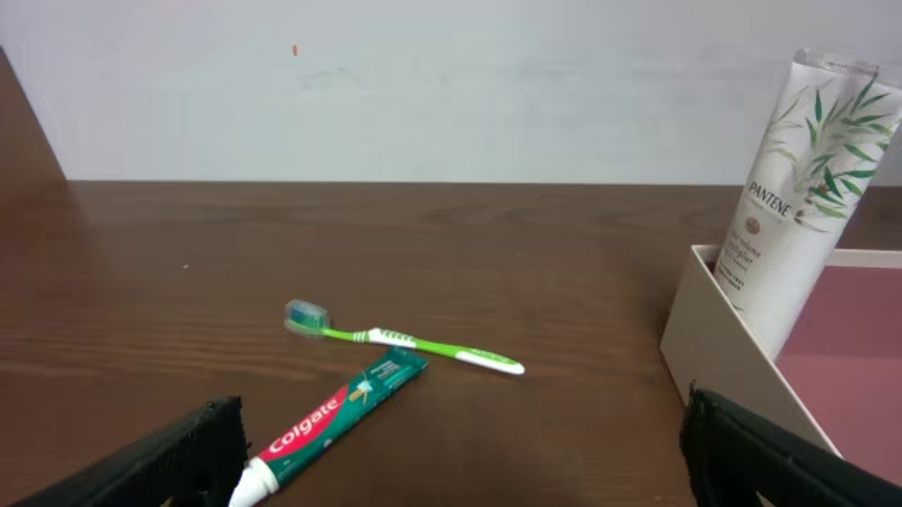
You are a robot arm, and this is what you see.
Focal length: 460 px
Question: Suppose someone stood far beyond both objects, looking straight back toward the camera. Which would be nearer to them, the toothbrush located at (305,316) or the tube located at (835,119)? Answer in JSON.
Answer: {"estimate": "the toothbrush"}

Question: With image x growing to the right, if the target is the toothbrush located at (305,316) and the gripper is at the tube located at (835,119), is the error (target x minus gripper x) negative or positive? Answer in JSON.
Answer: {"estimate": "negative"}

Question: Someone told to hand over the left one of the tube located at (835,119) and the toothbrush located at (305,316), as seen in this photo, gives the tube located at (835,119). Was that wrong? Answer in JSON.
Answer: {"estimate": "yes"}

